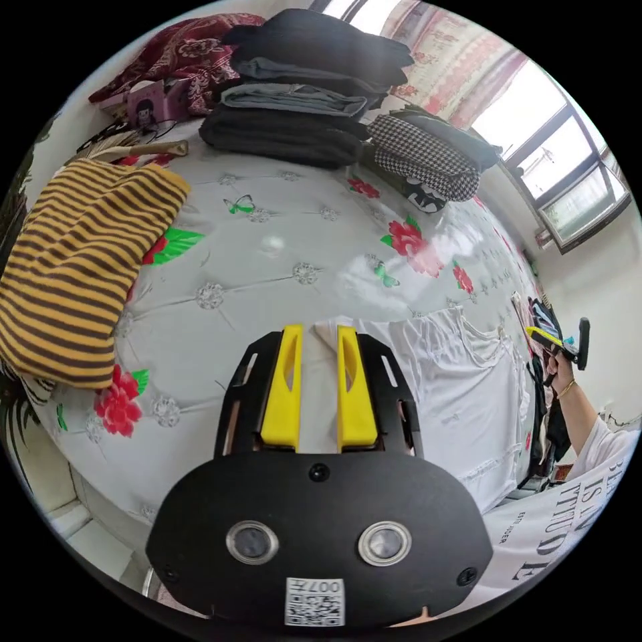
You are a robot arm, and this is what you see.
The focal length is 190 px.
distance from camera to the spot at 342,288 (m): 0.24
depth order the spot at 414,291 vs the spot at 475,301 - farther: spot at 475,301
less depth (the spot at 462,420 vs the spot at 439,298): spot at 462,420
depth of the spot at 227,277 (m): 0.19
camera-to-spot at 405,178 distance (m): 0.36
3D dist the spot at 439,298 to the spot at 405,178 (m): 0.33
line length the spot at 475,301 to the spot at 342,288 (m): 0.36
